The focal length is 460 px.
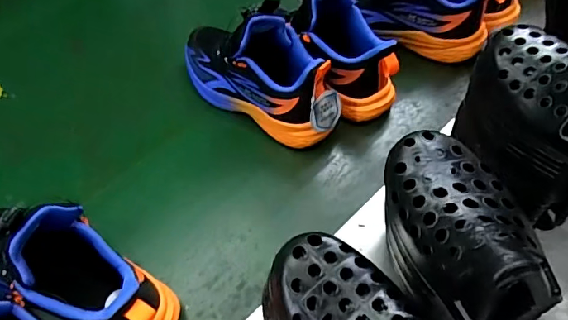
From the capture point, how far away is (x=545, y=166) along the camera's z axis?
0.393 meters

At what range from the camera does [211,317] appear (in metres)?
0.458

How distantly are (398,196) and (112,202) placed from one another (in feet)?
1.149

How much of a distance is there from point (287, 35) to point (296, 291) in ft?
1.046

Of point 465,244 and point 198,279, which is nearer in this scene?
point 465,244

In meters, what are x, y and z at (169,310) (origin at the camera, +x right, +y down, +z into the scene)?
(-0.107, 0.140, 0.428)

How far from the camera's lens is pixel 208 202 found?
1.766ft

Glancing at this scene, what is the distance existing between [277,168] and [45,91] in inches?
14.16

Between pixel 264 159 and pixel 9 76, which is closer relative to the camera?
pixel 264 159

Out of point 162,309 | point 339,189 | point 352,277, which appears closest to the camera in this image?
point 352,277

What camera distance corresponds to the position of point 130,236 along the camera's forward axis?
20.19 inches

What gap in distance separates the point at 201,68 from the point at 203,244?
23.8 centimetres

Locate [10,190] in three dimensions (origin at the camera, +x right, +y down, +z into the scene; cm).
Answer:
(-32.9, 3.7, 55.6)

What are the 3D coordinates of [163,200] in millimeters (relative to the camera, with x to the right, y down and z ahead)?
(-142, 48, 544)

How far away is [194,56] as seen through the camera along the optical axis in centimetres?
62.2

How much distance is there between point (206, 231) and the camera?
1.694 feet

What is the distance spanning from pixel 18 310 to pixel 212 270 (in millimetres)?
183

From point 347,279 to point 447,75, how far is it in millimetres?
424

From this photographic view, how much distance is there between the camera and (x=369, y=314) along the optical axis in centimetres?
30.7

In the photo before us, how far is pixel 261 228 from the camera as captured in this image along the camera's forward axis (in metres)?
0.510

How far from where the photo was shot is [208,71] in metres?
0.606

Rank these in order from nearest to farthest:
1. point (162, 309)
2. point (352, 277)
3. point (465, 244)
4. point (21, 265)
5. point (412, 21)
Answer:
point (465, 244), point (352, 277), point (21, 265), point (162, 309), point (412, 21)

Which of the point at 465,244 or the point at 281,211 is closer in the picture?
the point at 465,244
